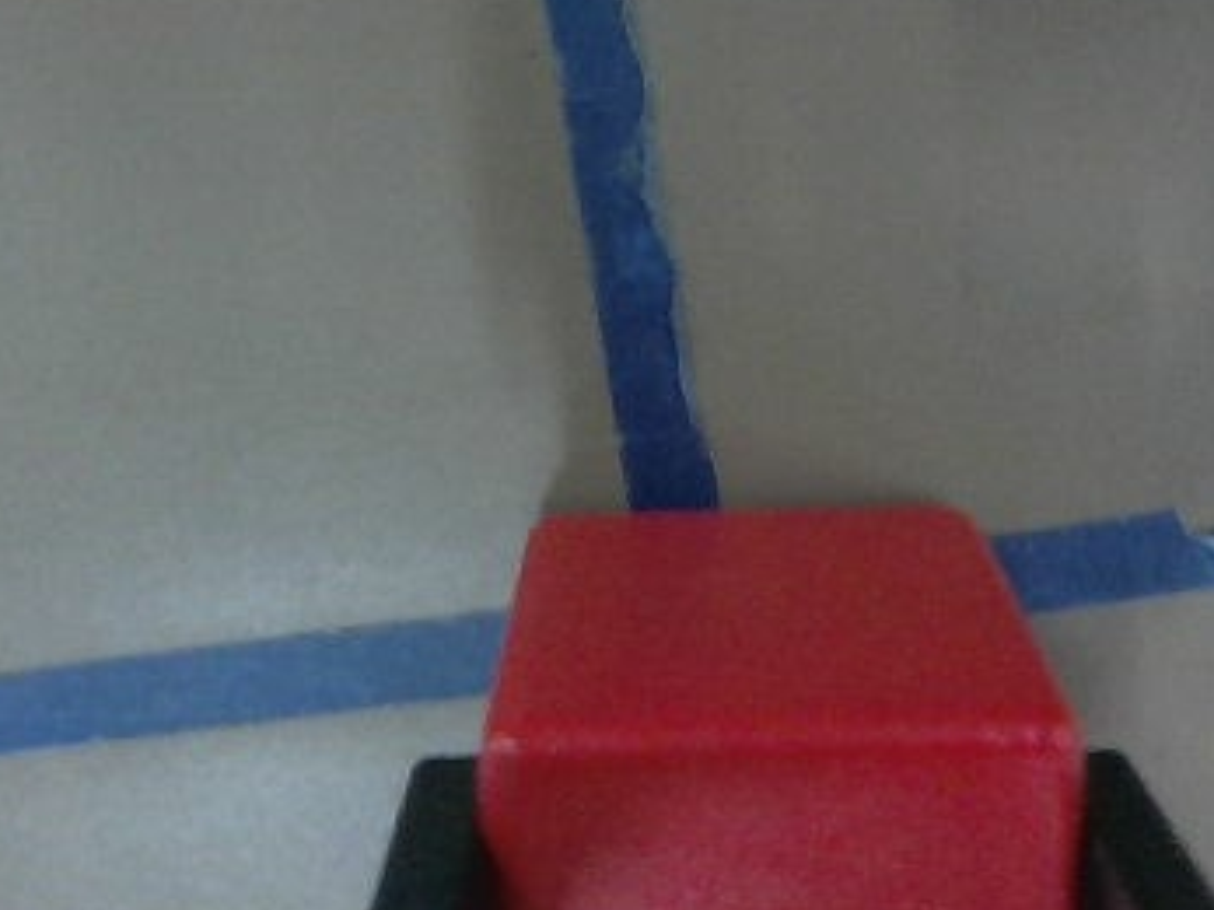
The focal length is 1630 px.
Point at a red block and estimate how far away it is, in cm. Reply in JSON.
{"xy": [785, 789], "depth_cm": 12.8}
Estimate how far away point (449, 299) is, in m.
0.17
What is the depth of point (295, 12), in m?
0.17
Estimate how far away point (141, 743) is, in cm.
18.8
